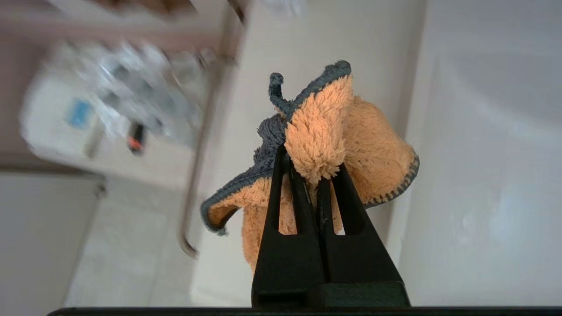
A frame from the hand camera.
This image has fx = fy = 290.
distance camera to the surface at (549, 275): 328 mm
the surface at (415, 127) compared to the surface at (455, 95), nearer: The surface at (415, 127)
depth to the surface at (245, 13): 448 mm
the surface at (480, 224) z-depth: 348 mm
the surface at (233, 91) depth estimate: 427 mm
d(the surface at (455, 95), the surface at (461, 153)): 77 mm
